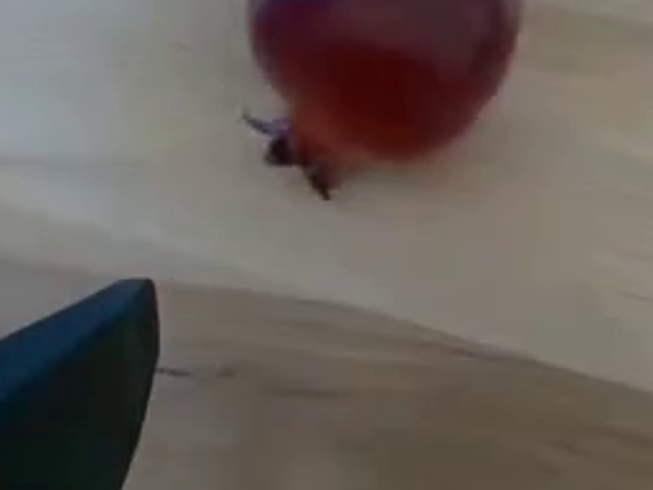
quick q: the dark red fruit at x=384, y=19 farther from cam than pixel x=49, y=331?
Yes

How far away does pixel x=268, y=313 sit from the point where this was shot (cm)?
15.6 cm

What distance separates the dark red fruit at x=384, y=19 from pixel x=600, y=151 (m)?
0.057 m

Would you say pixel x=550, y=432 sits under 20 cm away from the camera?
Yes

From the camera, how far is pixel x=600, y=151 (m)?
0.158 m

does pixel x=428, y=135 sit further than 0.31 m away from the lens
No

